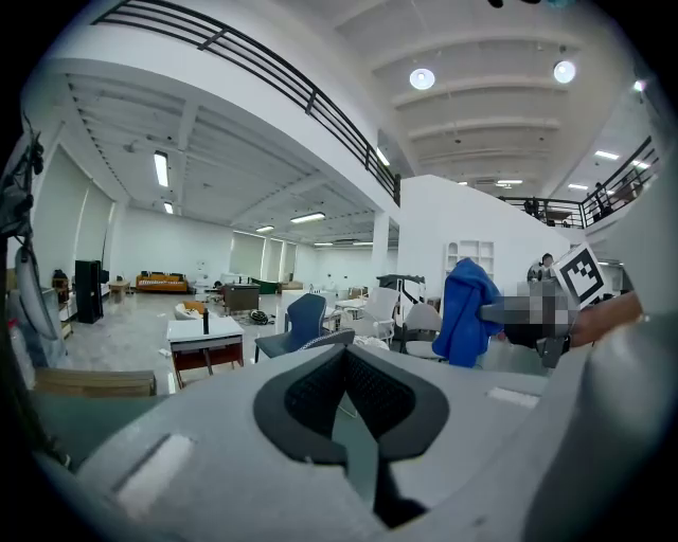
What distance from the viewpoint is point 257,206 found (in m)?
3.701

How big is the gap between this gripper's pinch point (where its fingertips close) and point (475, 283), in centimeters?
20.6

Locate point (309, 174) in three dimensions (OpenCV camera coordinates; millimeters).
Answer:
(-529, -1578, 2427)

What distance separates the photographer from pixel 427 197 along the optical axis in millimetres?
3516

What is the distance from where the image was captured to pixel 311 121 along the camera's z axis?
1465 mm

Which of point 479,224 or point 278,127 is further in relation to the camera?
point 479,224

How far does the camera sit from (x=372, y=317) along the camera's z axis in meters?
1.935

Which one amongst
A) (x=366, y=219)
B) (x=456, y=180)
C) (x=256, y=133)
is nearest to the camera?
(x=256, y=133)

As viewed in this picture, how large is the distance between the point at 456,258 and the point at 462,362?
11.685 ft

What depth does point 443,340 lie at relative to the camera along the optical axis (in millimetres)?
224

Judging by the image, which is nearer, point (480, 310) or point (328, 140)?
point (480, 310)

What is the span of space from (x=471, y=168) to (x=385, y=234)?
5.891 m

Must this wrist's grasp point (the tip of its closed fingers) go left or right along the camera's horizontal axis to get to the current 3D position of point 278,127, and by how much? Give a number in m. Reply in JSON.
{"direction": "left", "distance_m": 0.621}

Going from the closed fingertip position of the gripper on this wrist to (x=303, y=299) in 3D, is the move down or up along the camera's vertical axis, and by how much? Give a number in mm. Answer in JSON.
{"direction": "down", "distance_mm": 234}

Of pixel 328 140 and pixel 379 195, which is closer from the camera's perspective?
pixel 328 140

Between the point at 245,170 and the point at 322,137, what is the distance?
1.543m

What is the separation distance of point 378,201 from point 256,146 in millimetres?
2211

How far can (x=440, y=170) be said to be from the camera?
226.41 inches

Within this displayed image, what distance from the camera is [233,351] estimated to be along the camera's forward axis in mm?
1311

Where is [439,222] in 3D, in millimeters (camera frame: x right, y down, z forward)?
(2250, -1057, 3306)

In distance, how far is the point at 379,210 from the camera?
3116mm

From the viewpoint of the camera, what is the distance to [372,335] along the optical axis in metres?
1.517

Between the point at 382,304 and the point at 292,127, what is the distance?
220.5 cm

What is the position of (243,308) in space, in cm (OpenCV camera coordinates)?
(-243.4, 99.6, 355.0)

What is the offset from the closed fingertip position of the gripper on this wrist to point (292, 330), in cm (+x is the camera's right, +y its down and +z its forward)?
(-46.6, 53.5, 130.9)

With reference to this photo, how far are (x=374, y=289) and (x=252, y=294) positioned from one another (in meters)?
3.179

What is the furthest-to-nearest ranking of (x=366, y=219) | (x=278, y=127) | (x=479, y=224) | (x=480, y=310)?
(x=366, y=219) → (x=479, y=224) → (x=278, y=127) → (x=480, y=310)
